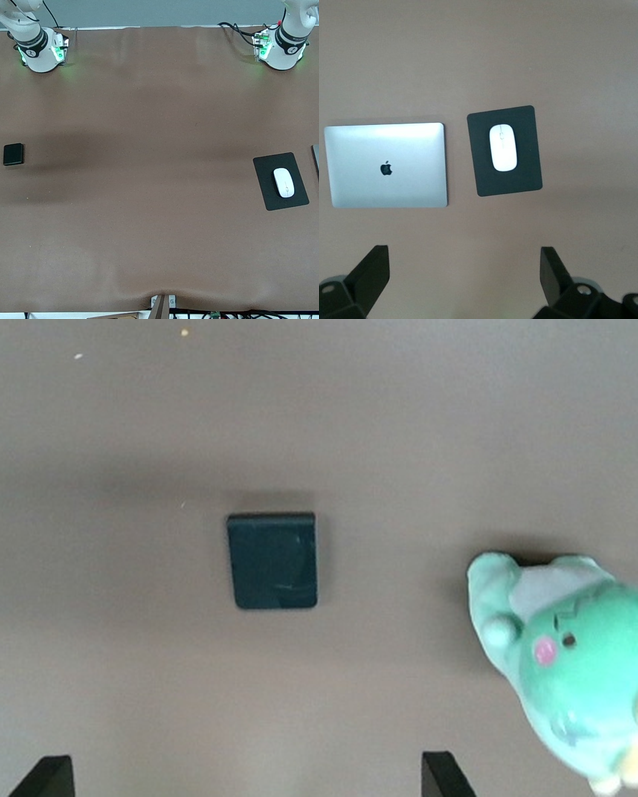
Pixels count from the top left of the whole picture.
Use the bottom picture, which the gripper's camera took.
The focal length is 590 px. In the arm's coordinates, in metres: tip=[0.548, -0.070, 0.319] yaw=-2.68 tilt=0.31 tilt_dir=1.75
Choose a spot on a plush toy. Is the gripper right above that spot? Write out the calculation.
Plush toy: at (596, 684)
Where the gripper would land: (306, 457)
Error right in the image ≈ 0.172 m
Error up in the image ≈ -0.082 m
Image right, in the arm's axes = (cos(yaw), sin(yaw)) = (cos(-2.68), sin(-2.68)) = (-0.895, -0.445)
Image up, in the arm's axes = (-sin(yaw), cos(yaw)) = (0.445, -0.895)
Move = error right * image right + error up * image up = 0.172 * (-0.895, -0.445) + (-0.082) * (0.445, -0.895) = (-0.190, -0.003) m
Goal = tip + move = (0.548, -0.070) + (-0.190, -0.003) = (0.358, -0.073) m
Distance to move = sqrt((-0.190)^2 + (-0.003)^2) = 0.190 m
Lined up (within 0.02 m)? 0.190 >= 0.02, so no
